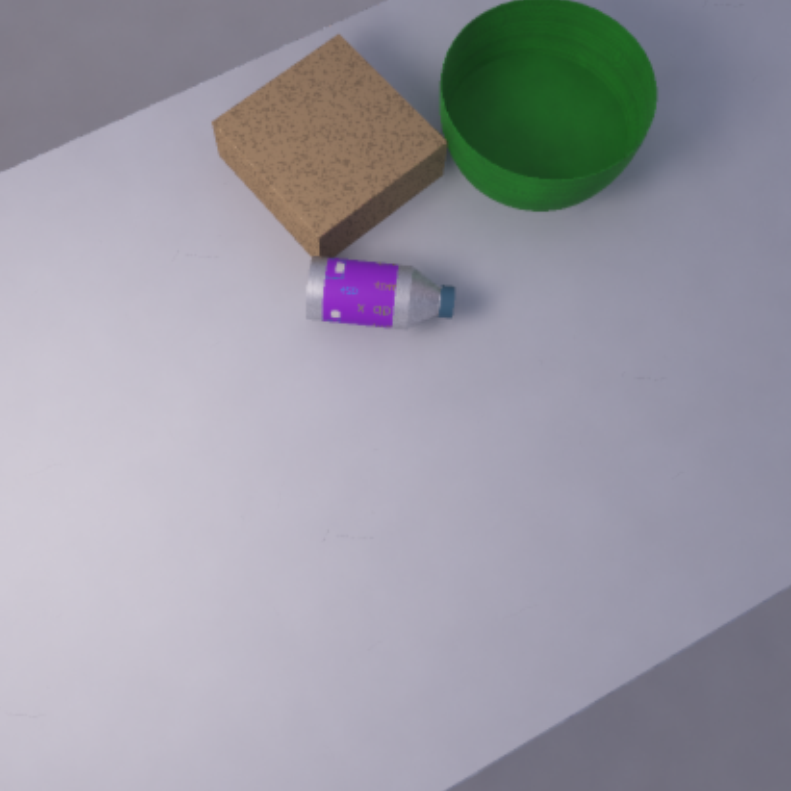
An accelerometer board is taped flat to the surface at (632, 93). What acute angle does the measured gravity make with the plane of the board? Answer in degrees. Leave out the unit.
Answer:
10
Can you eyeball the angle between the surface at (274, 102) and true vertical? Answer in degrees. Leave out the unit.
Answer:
90
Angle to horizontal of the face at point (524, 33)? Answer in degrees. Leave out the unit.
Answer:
80
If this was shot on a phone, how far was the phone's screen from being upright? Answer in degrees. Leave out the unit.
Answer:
71
